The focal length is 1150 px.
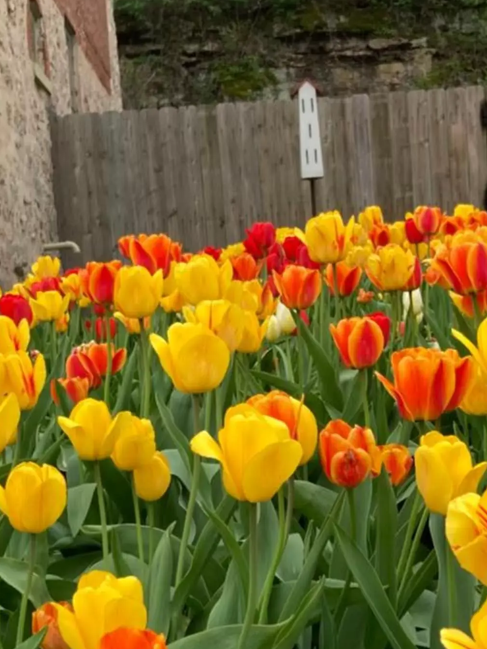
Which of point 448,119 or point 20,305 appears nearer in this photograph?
point 20,305

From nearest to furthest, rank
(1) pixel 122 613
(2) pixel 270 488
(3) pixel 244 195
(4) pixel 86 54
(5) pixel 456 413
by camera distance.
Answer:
(1) pixel 122 613 < (2) pixel 270 488 < (5) pixel 456 413 < (3) pixel 244 195 < (4) pixel 86 54

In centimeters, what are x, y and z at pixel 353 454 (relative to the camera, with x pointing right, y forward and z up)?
(11, 117, -13)

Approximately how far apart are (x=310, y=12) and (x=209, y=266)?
1694 cm

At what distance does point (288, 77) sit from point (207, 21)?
1.53 m

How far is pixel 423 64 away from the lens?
18101 mm

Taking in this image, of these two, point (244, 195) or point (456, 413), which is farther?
point (244, 195)

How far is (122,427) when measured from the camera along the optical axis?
1.29 metres

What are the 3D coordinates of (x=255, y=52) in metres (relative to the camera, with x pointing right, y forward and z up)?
(0.19, 18.08, 4.22)

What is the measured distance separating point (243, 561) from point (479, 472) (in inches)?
11.0

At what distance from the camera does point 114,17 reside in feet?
59.4

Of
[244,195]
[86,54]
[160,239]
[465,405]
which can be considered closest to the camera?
[465,405]

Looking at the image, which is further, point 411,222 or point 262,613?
point 411,222

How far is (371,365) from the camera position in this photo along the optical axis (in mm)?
1664

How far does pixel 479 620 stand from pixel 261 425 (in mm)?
330

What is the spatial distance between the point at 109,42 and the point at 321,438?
1622cm

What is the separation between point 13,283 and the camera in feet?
31.3

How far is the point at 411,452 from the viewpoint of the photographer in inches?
60.9

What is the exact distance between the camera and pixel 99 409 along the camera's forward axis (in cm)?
131

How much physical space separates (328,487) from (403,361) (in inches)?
14.5

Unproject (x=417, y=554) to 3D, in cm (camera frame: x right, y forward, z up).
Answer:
(25, 160, -32)

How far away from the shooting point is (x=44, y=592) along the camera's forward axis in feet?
4.52

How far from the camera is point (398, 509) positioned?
64.2 inches
